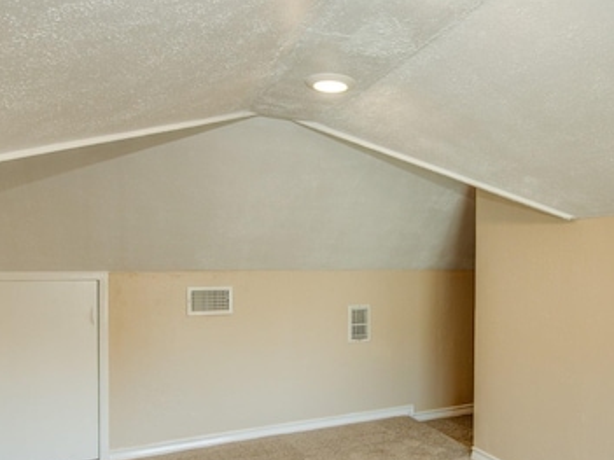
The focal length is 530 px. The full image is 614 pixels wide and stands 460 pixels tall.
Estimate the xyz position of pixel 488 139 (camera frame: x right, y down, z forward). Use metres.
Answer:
(0.72, -0.35, 2.04)

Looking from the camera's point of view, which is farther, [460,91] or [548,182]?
[548,182]

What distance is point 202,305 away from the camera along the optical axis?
4100mm

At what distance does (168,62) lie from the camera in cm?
151

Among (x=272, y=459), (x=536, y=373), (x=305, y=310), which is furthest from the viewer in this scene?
(x=305, y=310)

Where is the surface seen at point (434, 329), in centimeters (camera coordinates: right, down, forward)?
(121, 94, 483)

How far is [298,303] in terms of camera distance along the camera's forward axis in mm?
4369

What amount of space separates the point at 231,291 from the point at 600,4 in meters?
3.40

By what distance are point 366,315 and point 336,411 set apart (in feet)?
2.84

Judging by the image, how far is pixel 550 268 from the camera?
2.85m

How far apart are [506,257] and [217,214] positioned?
6.19 feet

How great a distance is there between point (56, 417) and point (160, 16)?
131 inches

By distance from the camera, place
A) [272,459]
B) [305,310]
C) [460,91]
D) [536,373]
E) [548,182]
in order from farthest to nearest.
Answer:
1. [305,310]
2. [272,459]
3. [536,373]
4. [548,182]
5. [460,91]

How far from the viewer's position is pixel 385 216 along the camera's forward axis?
13.2 ft

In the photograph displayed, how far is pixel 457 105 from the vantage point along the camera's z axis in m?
1.85

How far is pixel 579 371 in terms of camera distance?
8.50 ft

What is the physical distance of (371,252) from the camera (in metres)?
4.38

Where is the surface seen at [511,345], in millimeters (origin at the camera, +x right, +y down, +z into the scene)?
(1281, 722, 3122)

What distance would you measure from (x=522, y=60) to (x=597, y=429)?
2000 millimetres

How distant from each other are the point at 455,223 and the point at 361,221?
91 centimetres

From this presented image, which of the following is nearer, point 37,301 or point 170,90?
point 170,90

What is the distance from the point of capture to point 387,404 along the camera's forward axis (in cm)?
461

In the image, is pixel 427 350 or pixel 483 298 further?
pixel 427 350
